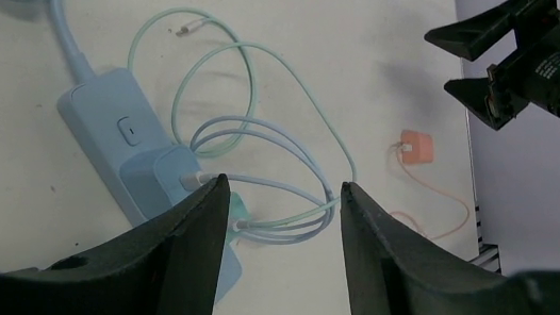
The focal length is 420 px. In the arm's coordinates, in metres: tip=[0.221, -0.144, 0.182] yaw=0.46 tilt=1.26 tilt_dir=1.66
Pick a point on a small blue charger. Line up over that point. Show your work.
Small blue charger: at (164, 173)
Where the gripper would land: (86, 202)
Error right in the image ≈ 0.012 m
Error up in the image ≈ 0.014 m
Image right, in the arm's axes = (cos(yaw), sin(yaw)) = (cos(0.46), sin(0.46)) = (0.896, 0.444)
Image up, in the arm's axes = (-sin(yaw), cos(yaw)) = (-0.444, 0.896)
Move = error right · image right + error up · image up = 0.012 · (0.896, 0.444) + 0.014 · (-0.444, 0.896) = (0.005, 0.018) m
New position = tip + move = (0.221, -0.144) + (0.005, 0.018) = (0.226, -0.126) m
Distance to move = √(0.005² + 0.018²) = 0.019 m
Lined up already (within 0.02 m)? 0.019 < 0.02, so yes
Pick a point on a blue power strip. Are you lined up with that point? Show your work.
Blue power strip: at (105, 110)
Where the gripper would land: (86, 202)
Error right in the image ≈ -0.006 m (as if seen from straight overhead; perspective puts the point's pixel right of the landing spot)
Error up in the image ≈ 0.053 m
Image right, in the arm's axes = (cos(yaw), sin(yaw)) = (cos(0.46), sin(0.46)) = (0.896, 0.444)
Image up, in the arm's axes = (-sin(yaw), cos(yaw)) = (-0.444, 0.896)
Move = error right · image right + error up · image up = -0.006 · (0.896, 0.444) + 0.053 · (-0.444, 0.896) = (-0.029, 0.045) m
New position = tip + move = (0.221, -0.144) + (-0.029, 0.045) = (0.192, -0.099) m
Distance to move = √((-0.029)² + 0.045²) = 0.054 m
Lined up (within 0.02 m)? 0.054 ≥ 0.02, so no
